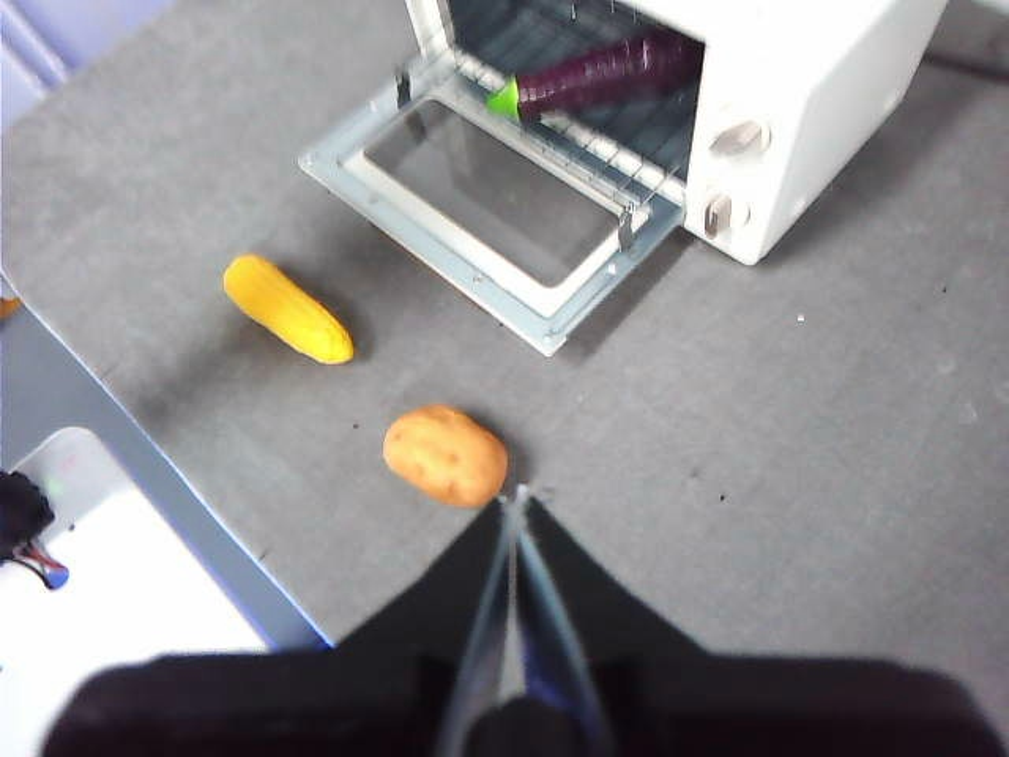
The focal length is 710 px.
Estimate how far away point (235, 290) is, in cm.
57.9
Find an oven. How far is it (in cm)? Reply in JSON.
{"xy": [820, 95], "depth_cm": 40.5}
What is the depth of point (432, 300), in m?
0.597
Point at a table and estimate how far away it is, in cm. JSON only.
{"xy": [820, 396], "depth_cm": 52.3}
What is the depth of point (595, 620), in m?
0.087
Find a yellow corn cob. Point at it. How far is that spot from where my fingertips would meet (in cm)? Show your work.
Where the fingertips would meet: at (516, 513), depth ≈ 13.4 cm
Yellow corn cob: at (287, 308), depth ≈ 56.0 cm
Forward = object depth - fingertip depth = 56.0 - 13.4 = 42.6 cm
Right of the fingertips ≈ -18.1 cm
Down from the fingertips ≈ -7.9 cm
Total distance = √(forward² + right² + down²) = √(42.6² + (-18.1)² + (-7.9)²) = 47.0 cm
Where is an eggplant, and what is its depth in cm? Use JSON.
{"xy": [598, 74], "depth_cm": 52.5}
